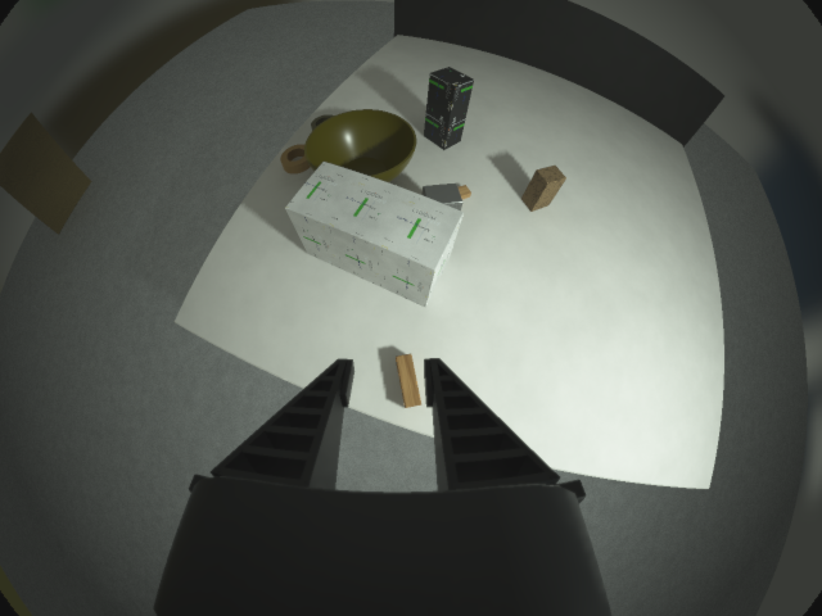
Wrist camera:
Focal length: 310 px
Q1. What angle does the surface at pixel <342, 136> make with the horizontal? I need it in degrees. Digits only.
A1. 59

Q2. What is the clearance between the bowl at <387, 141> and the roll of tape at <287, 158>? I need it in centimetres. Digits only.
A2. 3.0

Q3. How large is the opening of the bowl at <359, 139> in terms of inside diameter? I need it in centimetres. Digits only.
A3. 15.2

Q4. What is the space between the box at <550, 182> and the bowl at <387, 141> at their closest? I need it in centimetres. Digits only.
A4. 17.2

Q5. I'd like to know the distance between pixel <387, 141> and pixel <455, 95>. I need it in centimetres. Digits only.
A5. 13.2

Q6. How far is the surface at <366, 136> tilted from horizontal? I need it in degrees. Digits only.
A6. 55

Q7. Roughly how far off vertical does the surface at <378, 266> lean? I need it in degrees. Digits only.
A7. 0

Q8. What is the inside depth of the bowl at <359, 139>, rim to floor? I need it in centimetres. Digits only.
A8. 6.9

